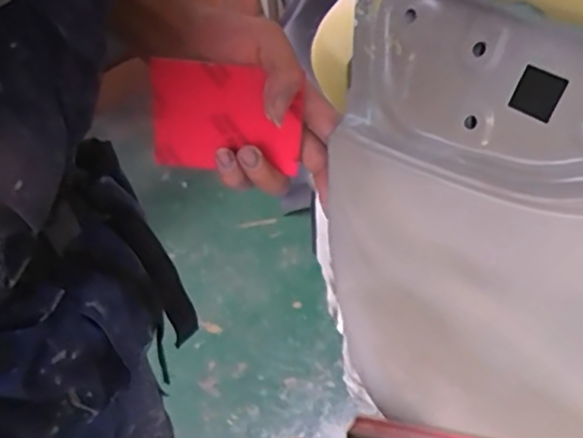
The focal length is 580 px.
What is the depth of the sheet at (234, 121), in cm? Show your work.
Endpoints: (152, 117), (302, 117)
Actual span ≈ 10.0 cm
Span in the image = 302 − 152 = 150 px
Depth = focal length × actual span ÷ span in the image = 580 × 10.0 ÷ 150 = 38.7 cm
